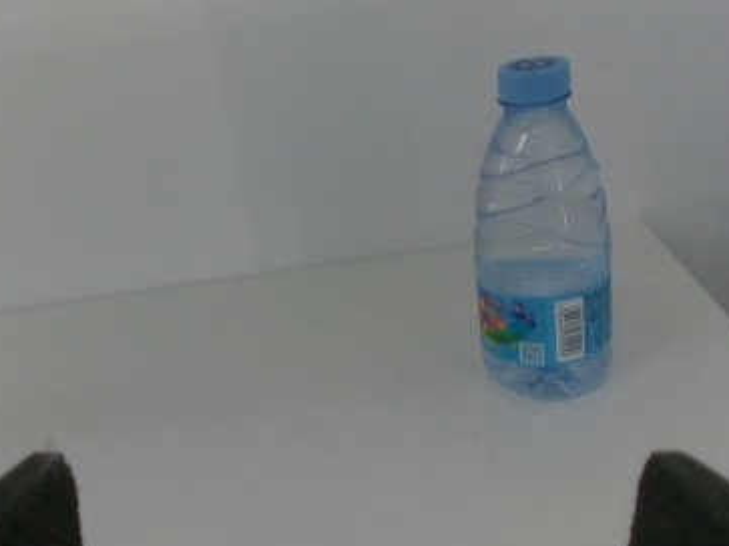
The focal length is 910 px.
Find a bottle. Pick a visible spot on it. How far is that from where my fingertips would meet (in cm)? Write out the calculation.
Where the fingertips would meet: pixel (357, 519), depth: about 11.9 cm
Bottle: pixel (541, 235), depth: about 41.4 cm
Forward = object depth - fingertip depth = 41.4 - 11.9 = 29.5 cm
Right of the fingertips: about 10.0 cm
Down from the fingertips: about -5.0 cm
Straight-line distance = sqrt(forward^2 + right^2 + down^2) = sqrt(29.5^2 + 10.0^2 + (-5.0)^2) = 31.5 cm
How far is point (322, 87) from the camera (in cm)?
59.3
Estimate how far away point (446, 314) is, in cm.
55.7
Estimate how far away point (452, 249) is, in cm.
64.0
